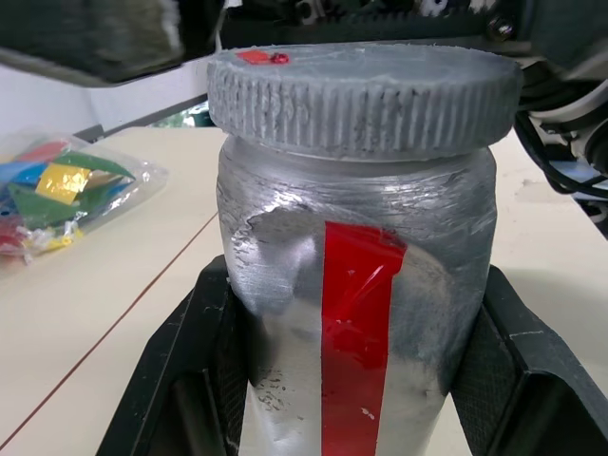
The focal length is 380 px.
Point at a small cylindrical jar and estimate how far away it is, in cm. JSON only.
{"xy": [357, 208], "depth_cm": 5.5}
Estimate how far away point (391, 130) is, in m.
0.051
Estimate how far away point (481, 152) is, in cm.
6.0
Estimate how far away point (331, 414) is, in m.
0.072
